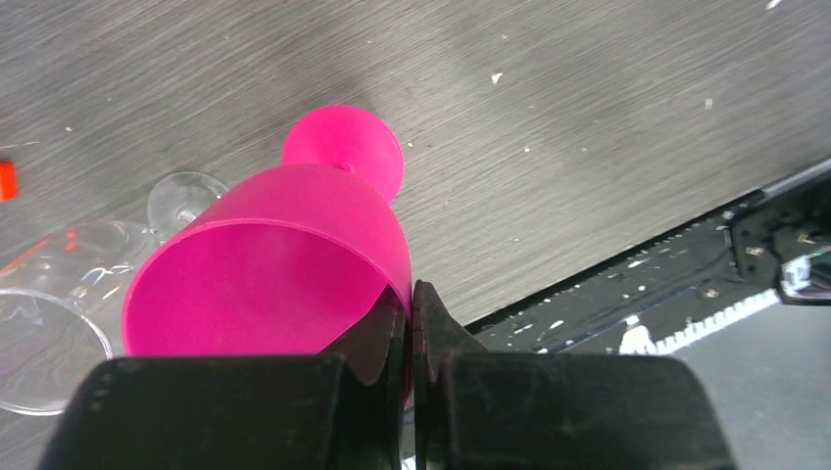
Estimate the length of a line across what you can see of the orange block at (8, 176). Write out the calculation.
Physical size ≈ 2.6 cm
Endpoints: (8, 163), (8, 200)
Apparent size = 200 − 163 = 37 px
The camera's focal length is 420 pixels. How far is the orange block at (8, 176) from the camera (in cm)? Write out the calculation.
Distance = focal length × physical size ÷ apparent size = 420 × 2.6 ÷ 37 = 29.5 cm
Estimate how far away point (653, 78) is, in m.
0.336
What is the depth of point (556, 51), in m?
0.318
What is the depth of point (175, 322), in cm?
12.6
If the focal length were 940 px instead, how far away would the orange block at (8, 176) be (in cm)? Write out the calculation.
Distance = focal length × physical size ÷ apparent size = 940 × 2.6 ÷ 37 = 66.1 cm
